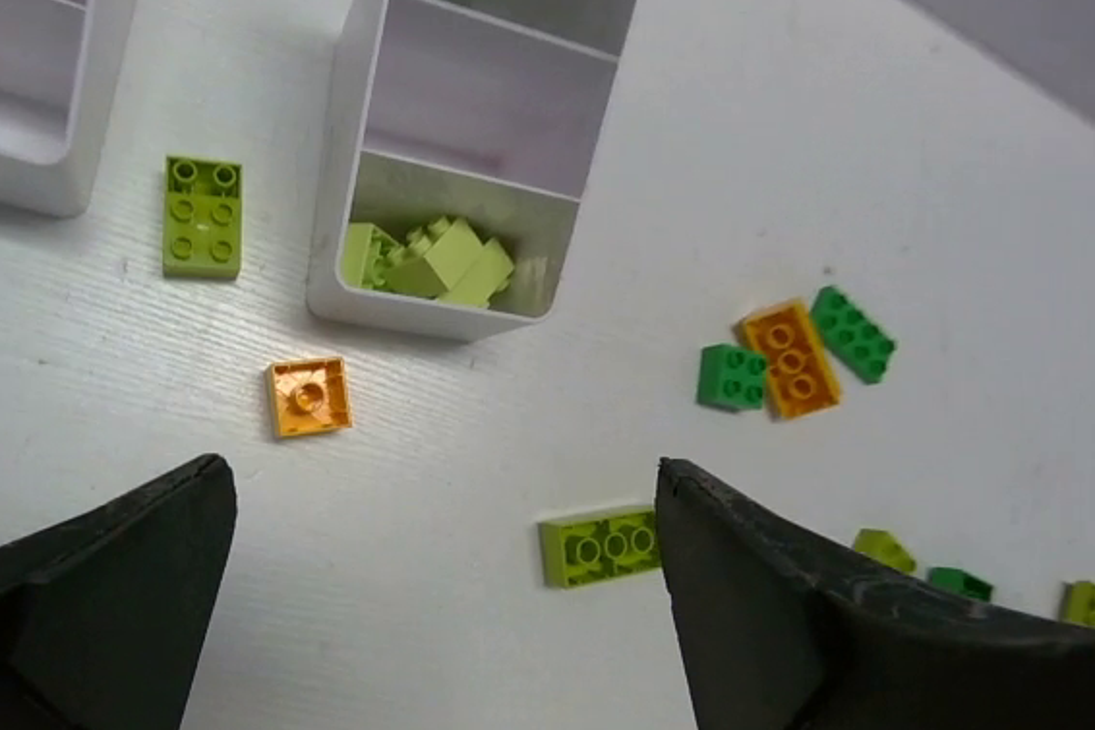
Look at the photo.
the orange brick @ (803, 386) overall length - 6cm
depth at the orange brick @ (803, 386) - 44cm
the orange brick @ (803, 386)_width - 3cm
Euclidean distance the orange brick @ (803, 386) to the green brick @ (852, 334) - 6cm
